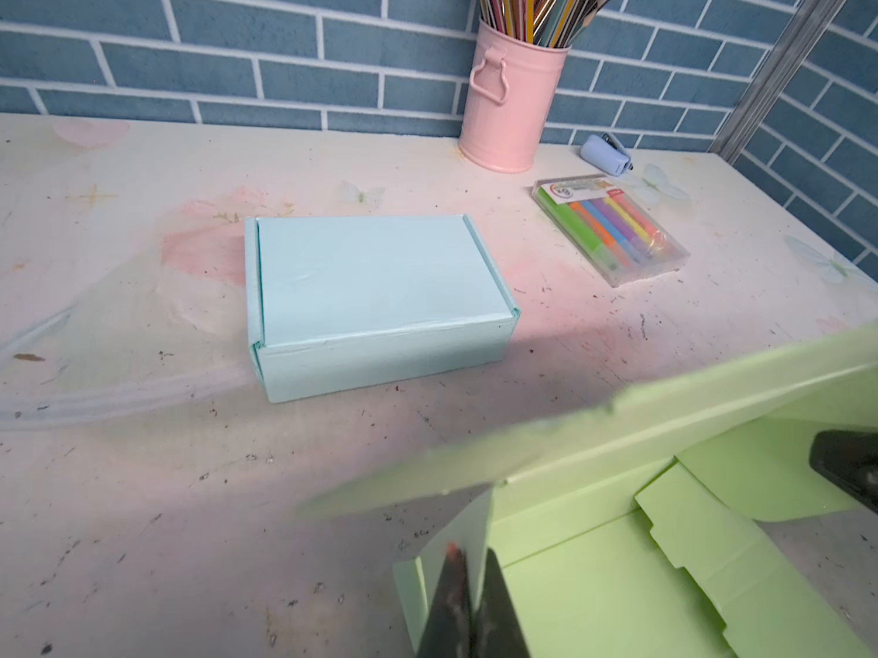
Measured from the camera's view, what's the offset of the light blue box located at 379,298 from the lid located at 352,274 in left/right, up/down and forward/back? Right: 0.7 inches / down: 0.6 inches / back: 0.3 inches
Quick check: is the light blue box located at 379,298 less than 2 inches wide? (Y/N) N
